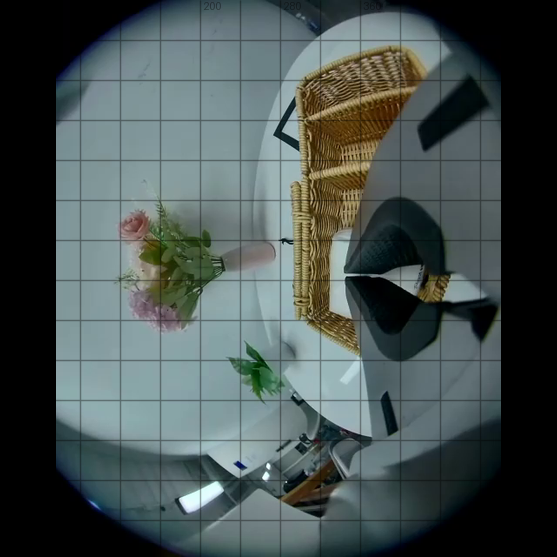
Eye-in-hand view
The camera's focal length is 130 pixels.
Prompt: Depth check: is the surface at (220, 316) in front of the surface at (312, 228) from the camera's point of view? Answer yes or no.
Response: No

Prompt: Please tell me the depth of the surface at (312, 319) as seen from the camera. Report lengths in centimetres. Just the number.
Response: 17.9

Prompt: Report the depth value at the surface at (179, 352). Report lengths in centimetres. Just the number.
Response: 35.0

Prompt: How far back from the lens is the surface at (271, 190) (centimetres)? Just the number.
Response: 28.3

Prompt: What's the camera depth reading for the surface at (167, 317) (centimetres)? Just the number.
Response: 14.5

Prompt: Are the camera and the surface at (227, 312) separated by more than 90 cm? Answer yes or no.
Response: No

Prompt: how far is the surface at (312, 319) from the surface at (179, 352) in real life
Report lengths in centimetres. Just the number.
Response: 47.3

